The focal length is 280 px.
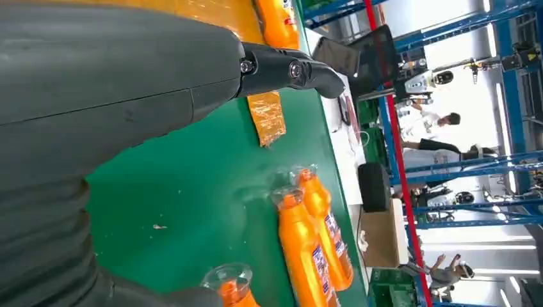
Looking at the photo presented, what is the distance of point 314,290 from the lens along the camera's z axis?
0.49m
